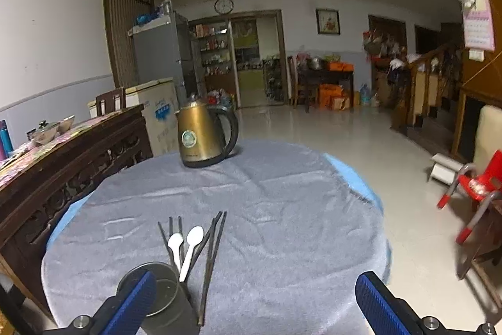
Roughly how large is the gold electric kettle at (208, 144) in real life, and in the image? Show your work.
Real span: about 19.4 cm
Endpoints: (208, 104), (208, 166)
Span in the image = 166 - 104 = 62 px
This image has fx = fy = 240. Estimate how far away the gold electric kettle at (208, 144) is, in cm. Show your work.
Depth = focal length * real span / span in the image = 240 * 19.4 / 62 = 75.1 cm
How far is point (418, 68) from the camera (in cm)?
218.6
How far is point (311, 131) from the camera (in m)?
2.880
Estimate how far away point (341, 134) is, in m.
2.699
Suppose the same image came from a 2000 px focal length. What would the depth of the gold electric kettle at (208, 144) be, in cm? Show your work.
Depth = focal length * real span / span in the image = 2000 * 19.4 / 62 = 625.8 cm
